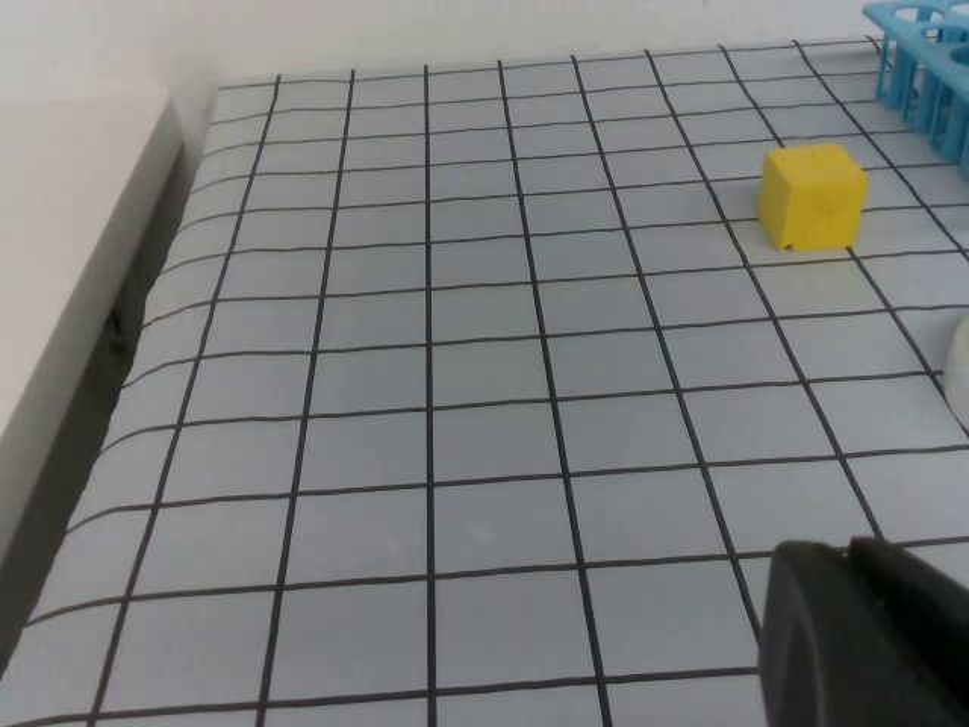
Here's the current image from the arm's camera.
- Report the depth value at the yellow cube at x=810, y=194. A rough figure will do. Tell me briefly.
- Looking through the camera, the yellow cube at x=810, y=194 is about 43 centimetres away.
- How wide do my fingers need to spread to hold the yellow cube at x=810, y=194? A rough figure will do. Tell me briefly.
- Width-wise, the yellow cube at x=810, y=194 comes in at 5 centimetres.
